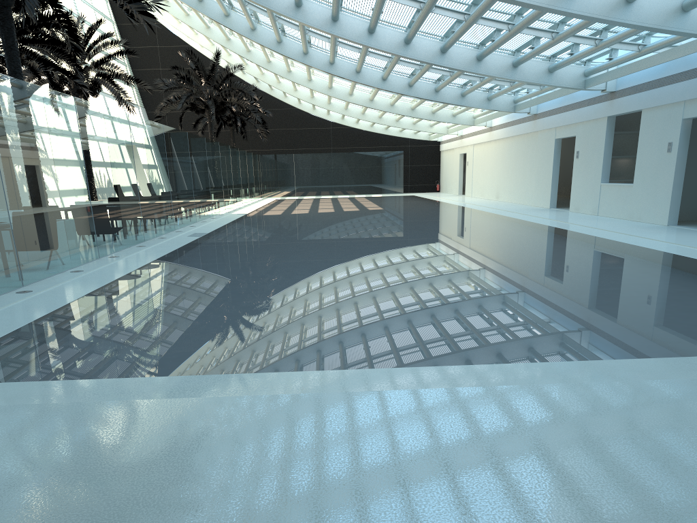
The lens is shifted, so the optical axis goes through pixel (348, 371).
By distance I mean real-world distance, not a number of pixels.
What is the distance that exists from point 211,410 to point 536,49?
1371 centimetres

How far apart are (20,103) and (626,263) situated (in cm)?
879

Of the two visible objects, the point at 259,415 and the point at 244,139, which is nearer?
the point at 259,415

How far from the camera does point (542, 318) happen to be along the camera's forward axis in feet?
18.6

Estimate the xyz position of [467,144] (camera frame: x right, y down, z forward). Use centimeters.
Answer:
(640, -1217, 3178)

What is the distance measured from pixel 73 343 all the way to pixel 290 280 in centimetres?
342

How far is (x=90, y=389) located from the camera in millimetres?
4046

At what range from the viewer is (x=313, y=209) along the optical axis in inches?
984

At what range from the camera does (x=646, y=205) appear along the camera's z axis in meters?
14.4

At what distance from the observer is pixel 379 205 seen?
26.2m

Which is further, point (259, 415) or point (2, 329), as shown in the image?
point (2, 329)

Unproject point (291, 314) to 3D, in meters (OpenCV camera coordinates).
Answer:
(-0.58, -0.59, 6.10)

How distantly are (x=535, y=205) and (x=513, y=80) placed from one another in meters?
7.12

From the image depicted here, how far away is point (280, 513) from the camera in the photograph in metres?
2.43

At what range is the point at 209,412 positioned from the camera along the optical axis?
3.50 meters

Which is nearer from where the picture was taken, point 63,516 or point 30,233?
point 63,516

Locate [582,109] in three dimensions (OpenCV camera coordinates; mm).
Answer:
(6967, -7804, 17684)

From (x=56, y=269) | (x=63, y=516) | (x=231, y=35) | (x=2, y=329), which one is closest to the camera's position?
(x=63, y=516)

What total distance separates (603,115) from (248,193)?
1970cm

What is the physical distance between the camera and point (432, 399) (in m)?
3.61

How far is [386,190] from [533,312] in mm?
34823

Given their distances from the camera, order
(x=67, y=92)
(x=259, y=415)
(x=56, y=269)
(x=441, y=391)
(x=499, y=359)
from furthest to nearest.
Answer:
(x=67, y=92) → (x=56, y=269) → (x=499, y=359) → (x=441, y=391) → (x=259, y=415)

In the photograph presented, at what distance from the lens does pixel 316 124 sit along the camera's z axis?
3864 centimetres
